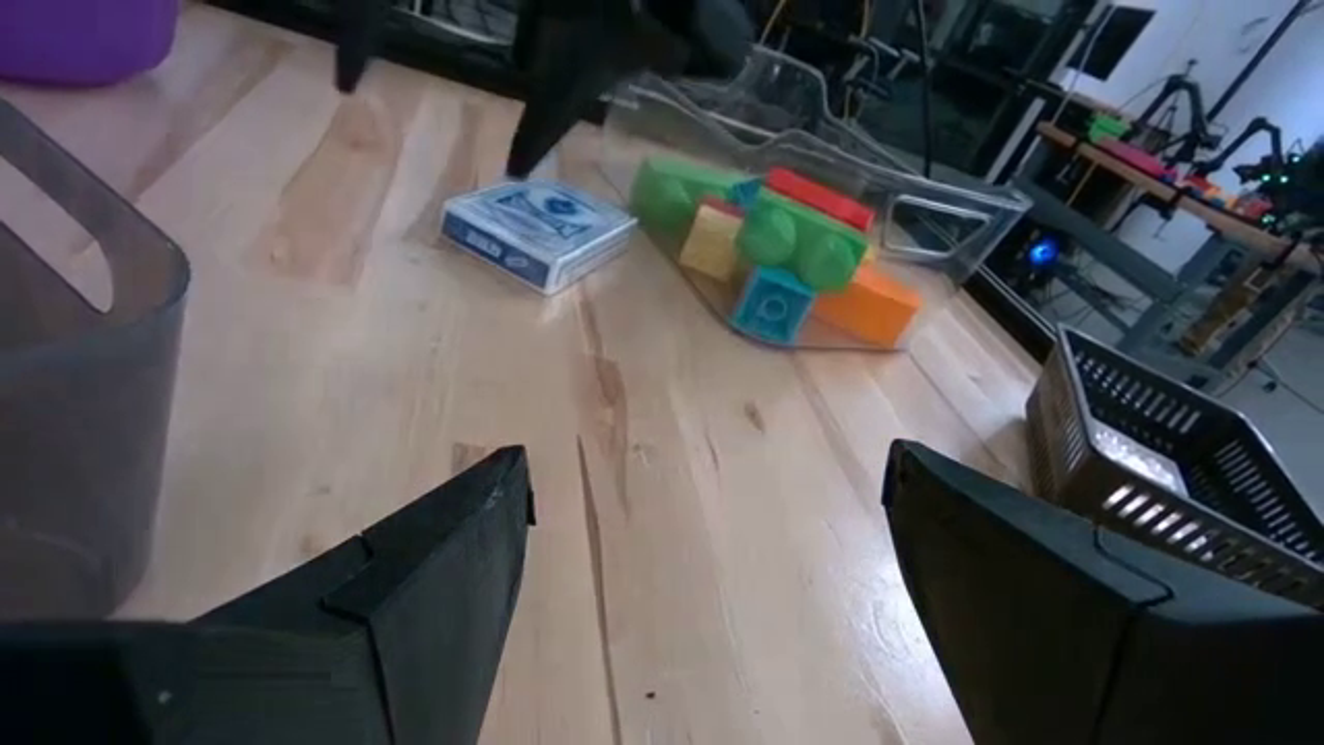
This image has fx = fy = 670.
In this photo, the way the green block at 793,239 must go, left or right, to reach the slotted black basket at 1147,402 is right.
If the green block at 793,239 were picked up and set down at the purple bowl at 75,42, it would have traveled across the image to the left.
Vertical direction in the photo, the purple bowl at 75,42 to the green block at 793,239: down.
In this shot, the vertical image direction of the slotted black basket at 1147,402 with respect to the purple bowl at 75,42 is down.
